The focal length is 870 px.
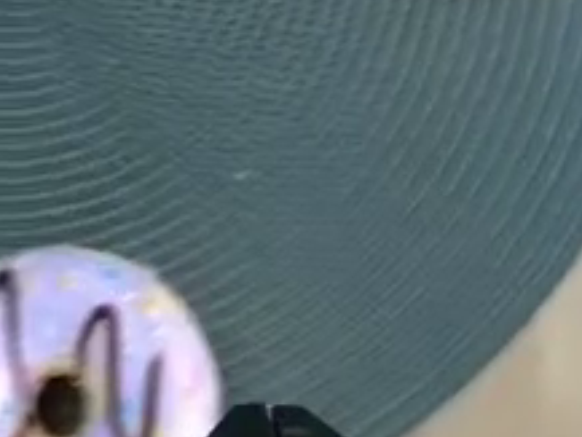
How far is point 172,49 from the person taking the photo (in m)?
0.27

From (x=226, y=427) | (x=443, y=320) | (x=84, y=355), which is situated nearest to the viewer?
(x=226, y=427)

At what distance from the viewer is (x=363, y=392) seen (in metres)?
0.24

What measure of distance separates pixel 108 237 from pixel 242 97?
0.189 feet

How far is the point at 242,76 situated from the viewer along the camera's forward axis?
264 mm

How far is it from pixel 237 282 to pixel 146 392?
49mm

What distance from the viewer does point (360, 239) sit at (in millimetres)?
249

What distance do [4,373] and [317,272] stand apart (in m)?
0.09

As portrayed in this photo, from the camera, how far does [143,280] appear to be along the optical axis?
8.88 inches

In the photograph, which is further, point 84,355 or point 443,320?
point 443,320

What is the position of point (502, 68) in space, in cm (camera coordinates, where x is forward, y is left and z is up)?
(25.8, -5.9, 4.2)

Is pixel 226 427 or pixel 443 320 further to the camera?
pixel 443 320

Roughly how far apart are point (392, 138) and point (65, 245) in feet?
0.33

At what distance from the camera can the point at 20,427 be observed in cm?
21.4

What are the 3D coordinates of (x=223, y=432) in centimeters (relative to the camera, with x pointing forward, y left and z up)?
(9.2, 0.7, -2.3)

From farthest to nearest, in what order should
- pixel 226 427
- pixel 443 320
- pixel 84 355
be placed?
pixel 443 320 > pixel 84 355 > pixel 226 427

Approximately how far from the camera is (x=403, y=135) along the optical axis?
25.7 centimetres

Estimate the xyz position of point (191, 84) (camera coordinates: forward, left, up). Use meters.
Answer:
(0.265, 0.031, 0.040)

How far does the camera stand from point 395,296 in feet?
0.80

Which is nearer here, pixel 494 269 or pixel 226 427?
pixel 226 427

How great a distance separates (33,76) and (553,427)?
0.18 meters

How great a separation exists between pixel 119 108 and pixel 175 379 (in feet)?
0.31

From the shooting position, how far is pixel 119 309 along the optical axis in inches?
8.60
